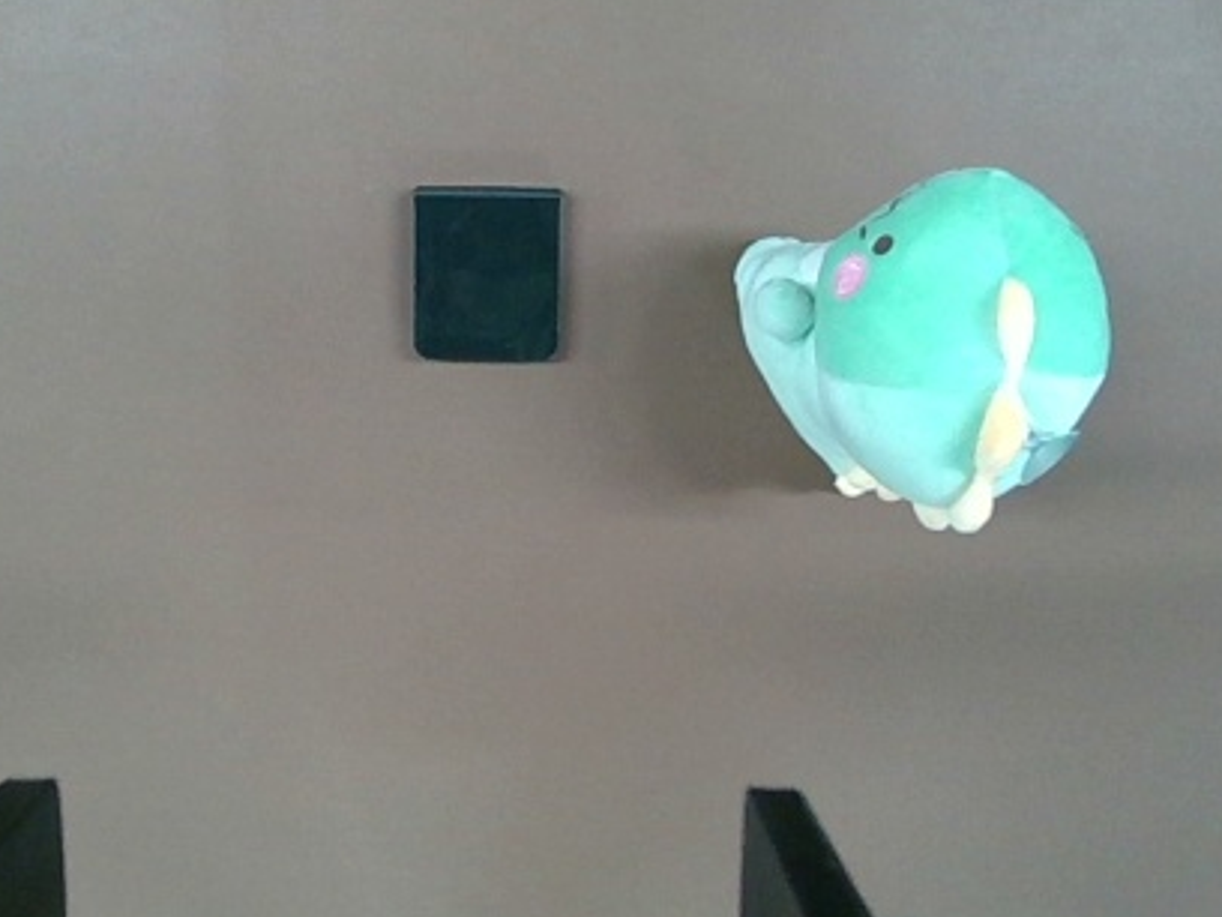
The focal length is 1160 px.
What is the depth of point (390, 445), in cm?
59.7
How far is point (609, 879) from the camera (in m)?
0.640
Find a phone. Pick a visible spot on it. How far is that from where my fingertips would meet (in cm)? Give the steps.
Where the fingertips would meet: at (413, 816), depth: about 16.4 cm
Phone: at (489, 274), depth: about 57.2 cm
Forward = object depth - fingertip depth = 57.2 - 16.4 = 40.8 cm
Right of the fingertips: about 1.1 cm
Down from the fingertips: about -11.9 cm
Straight-line distance = sqrt(forward^2 + right^2 + down^2) = sqrt(40.8^2 + 1.1^2 + (-11.9)^2) = 42.5 cm
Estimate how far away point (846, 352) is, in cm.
43.5
